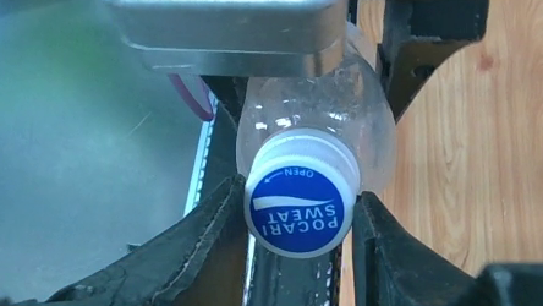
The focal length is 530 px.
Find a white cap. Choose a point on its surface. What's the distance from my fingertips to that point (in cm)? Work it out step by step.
Where the fingertips would meet: at (301, 196), depth: about 14.9 cm
White cap: at (303, 178), depth: about 13.3 cm
Ahead = object depth - fingertip depth = 13.3 - 14.9 = -1.6 cm
Right of the fingertips: about 0.1 cm
Down from the fingertips: about -0.7 cm
Total distance = sqrt(ahead^2 + right^2 + down^2) = sqrt((-1.6)^2 + 0.1^2 + (-0.7)^2) = 1.7 cm
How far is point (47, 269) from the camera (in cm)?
44.3
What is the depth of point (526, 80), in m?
0.428
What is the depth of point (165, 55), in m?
0.094
